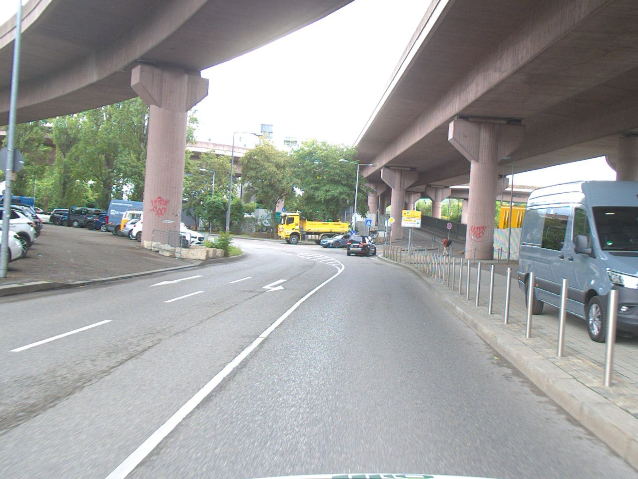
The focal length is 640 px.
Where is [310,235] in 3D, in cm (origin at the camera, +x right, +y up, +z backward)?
(-99, 40, -7402)

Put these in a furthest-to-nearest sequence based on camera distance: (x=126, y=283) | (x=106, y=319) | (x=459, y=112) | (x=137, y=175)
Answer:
(x=137, y=175)
(x=459, y=112)
(x=126, y=283)
(x=106, y=319)

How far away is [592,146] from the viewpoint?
57927 millimetres

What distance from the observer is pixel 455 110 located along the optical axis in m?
46.3

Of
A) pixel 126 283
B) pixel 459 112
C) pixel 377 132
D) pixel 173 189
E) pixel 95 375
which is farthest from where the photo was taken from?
pixel 377 132

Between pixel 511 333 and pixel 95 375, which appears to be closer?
pixel 95 375

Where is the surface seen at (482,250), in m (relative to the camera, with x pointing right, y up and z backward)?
(11.84, -0.74, -46.20)

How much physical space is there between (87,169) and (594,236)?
7511cm

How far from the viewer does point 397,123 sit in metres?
68.1

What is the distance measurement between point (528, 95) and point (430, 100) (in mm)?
16635

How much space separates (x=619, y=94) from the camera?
4708cm

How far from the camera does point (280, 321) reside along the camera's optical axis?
11.4 m

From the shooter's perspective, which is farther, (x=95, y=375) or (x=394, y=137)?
(x=394, y=137)

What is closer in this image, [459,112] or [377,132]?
[459,112]

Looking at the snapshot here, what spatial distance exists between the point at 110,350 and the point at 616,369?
601 centimetres

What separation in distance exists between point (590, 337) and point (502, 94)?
101 feet

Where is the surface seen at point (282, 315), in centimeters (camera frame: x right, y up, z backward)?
(-69, -138, -1239)

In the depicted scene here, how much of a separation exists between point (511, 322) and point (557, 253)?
220 centimetres

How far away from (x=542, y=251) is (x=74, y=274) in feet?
45.2

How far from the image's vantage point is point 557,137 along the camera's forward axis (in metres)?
62.3

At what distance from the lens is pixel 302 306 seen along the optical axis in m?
14.0

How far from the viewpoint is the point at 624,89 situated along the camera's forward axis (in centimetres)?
4556

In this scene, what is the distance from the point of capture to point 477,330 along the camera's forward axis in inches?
429
